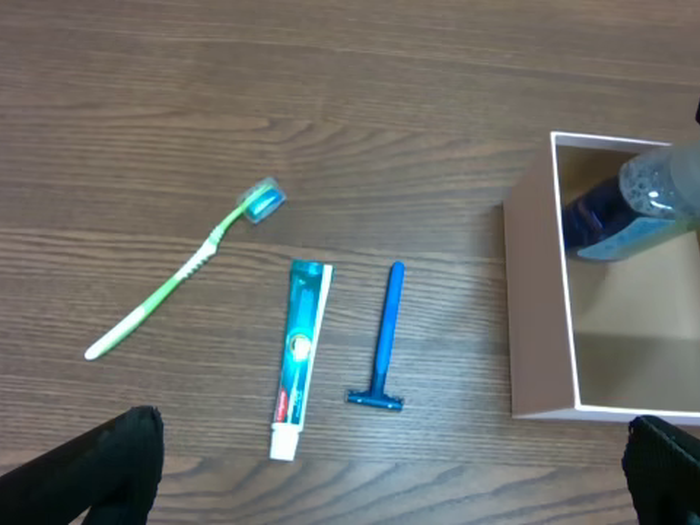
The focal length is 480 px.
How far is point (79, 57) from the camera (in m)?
0.43
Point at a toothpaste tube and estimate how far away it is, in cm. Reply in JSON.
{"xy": [309, 286], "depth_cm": 36.4}
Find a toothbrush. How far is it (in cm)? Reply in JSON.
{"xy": [264, 197], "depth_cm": 38.4}
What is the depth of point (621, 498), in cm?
34.5
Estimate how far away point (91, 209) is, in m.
0.38
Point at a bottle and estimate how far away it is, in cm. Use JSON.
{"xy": [678, 188], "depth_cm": 25.8}
